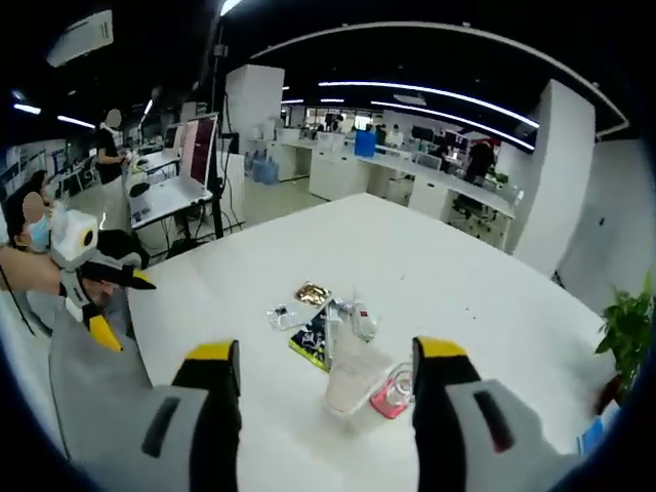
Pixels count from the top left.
Operator: The red-collared pump bottle @ [395, 395] is how far from the camera?
[a] 24 cm [b] 15 cm [c] 10 cm
Robot: [b] 15 cm
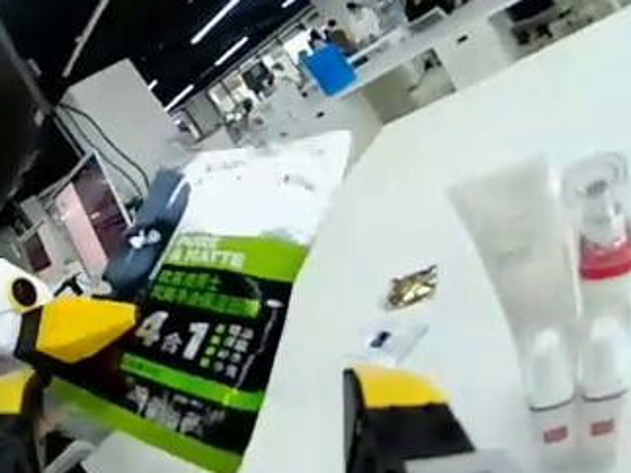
Operator: The white squeeze tube @ [508, 245] is how far from the camera?
[a] 6 cm [b] 20 cm [c] 3 cm [d] 11 cm
Robot: [b] 20 cm
